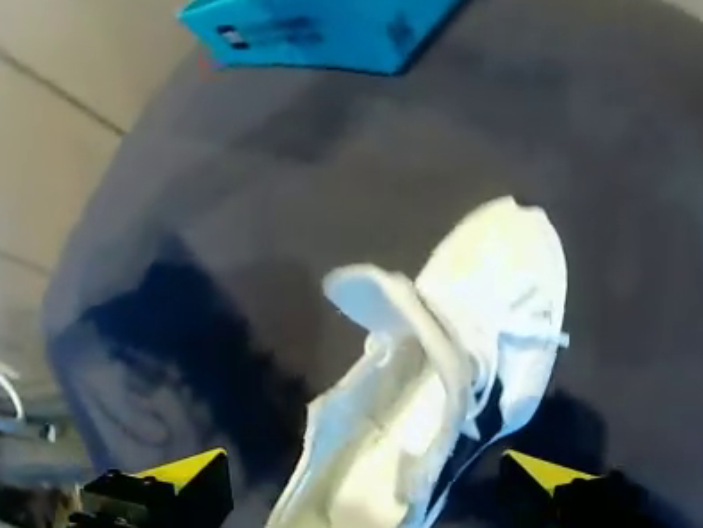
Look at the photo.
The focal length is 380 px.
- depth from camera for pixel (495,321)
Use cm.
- About 17.0 cm
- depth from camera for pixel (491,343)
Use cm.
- About 17.0 cm
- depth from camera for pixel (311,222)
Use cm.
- About 36.1 cm
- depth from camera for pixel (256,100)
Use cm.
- About 49.0 cm
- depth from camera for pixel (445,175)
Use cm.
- About 31.9 cm
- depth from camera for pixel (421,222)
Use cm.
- About 31.2 cm
